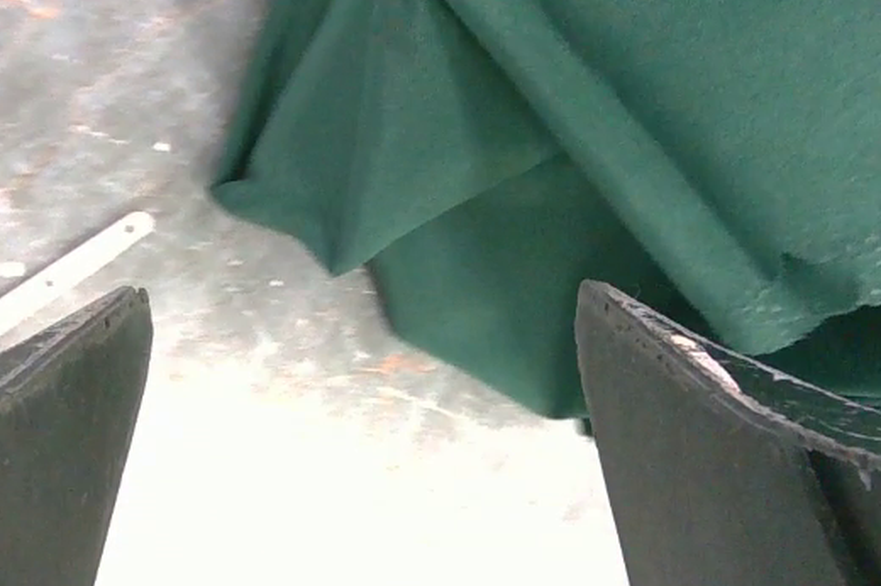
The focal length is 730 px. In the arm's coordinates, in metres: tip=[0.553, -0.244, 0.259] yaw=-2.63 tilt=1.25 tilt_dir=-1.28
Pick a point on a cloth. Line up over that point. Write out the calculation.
Cloth: at (666, 65)
Going straight down, the gripper lands at: (76, 381)
Error right in the image ≈ 0.082 m
Error up in the image ≈ 0.068 m
Image right, in the arm's axes = (cos(yaw), sin(yaw)) = (cos(-2.63), sin(-2.63)) = (-0.872, -0.490)
Image up, in the arm's axes = (-sin(yaw), cos(yaw)) = (0.490, -0.872)
Move = error right × image right + error up × image up = 0.082 × (-0.872, -0.490) + 0.068 × (0.490, -0.872) = (-0.038, -0.099) m
New position = tip + move = (0.553, -0.244) + (-0.038, -0.099) = (0.515, -0.343) m
Length of the move = √((-0.038)² + (-0.099)²) = 0.106 m
Already lined up (within 0.02 m)? 0.106 ≥ 0.02, so no
